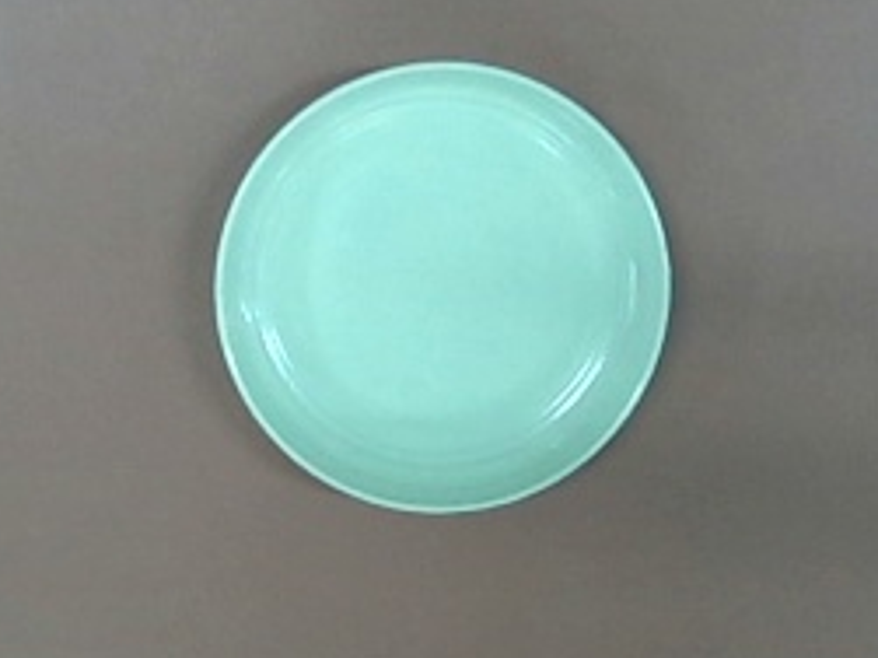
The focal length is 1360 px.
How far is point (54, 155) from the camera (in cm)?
61.3
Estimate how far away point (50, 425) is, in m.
0.628
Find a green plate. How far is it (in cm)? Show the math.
Position in the image: (442, 285)
Opposite edges: (215, 287), (669, 287)
Span in the image = 669 − 215 = 454 px
Physical span ≈ 20.1 cm
Depth = focal length × physical span ÷ span in the image = 1360 × 20.1 ÷ 454 = 60.2 cm
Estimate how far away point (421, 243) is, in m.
0.615
